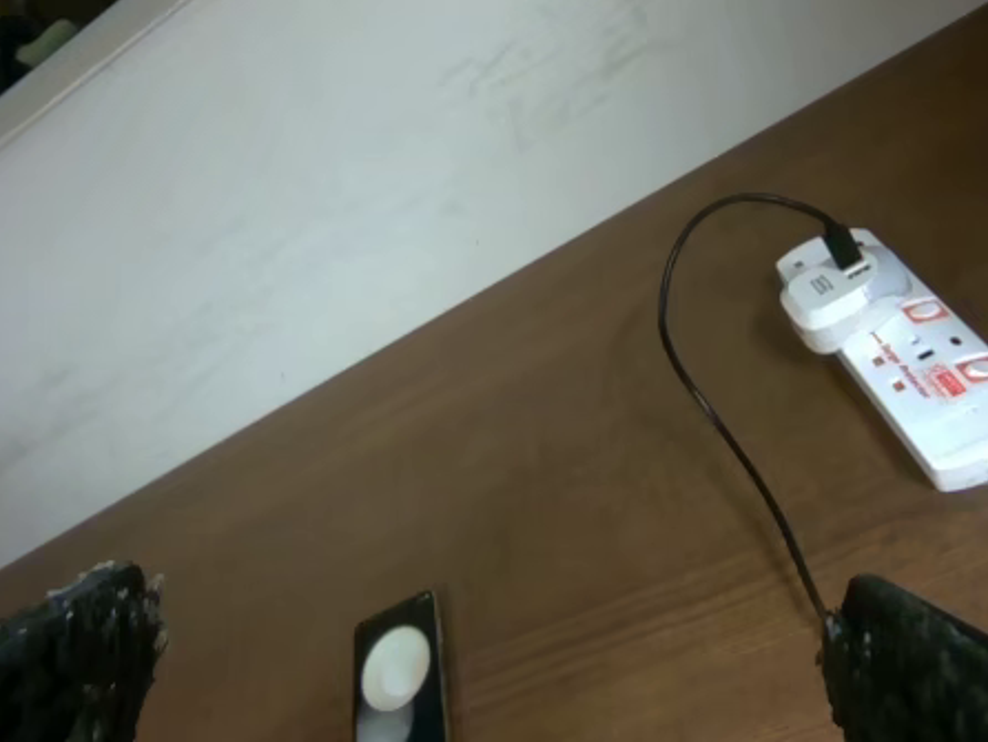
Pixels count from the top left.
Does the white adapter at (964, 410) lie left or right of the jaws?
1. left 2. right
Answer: 2.
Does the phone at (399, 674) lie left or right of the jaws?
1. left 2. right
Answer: 1.
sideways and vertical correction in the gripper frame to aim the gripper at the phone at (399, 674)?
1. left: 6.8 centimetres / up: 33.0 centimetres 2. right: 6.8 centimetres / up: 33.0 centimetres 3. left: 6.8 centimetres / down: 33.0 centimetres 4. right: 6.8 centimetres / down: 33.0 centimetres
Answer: 3.
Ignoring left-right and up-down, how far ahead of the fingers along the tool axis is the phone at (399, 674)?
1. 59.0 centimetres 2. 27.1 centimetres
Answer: 2.
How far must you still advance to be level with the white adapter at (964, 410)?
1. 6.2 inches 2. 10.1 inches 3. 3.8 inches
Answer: 2.
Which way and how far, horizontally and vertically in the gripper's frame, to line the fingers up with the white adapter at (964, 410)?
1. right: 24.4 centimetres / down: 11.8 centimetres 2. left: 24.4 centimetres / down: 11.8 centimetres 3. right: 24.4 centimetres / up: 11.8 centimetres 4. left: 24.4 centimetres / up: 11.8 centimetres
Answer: 1.
